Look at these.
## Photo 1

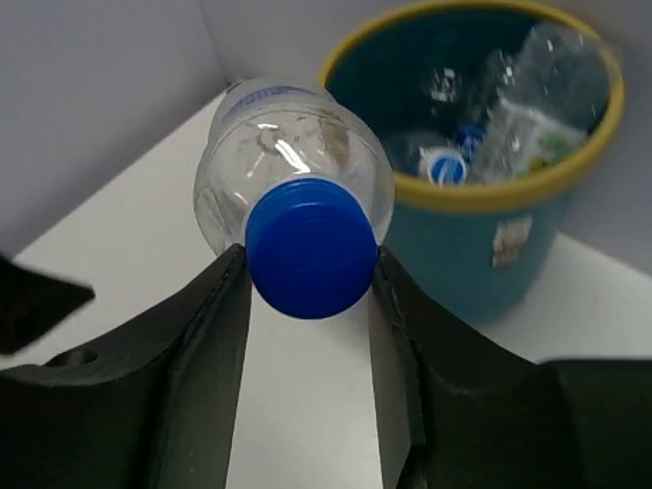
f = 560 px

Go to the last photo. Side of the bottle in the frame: right.
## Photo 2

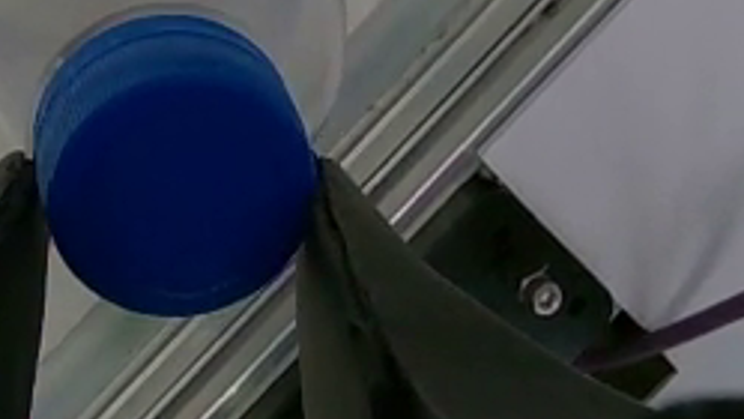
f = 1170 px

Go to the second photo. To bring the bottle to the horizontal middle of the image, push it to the right.
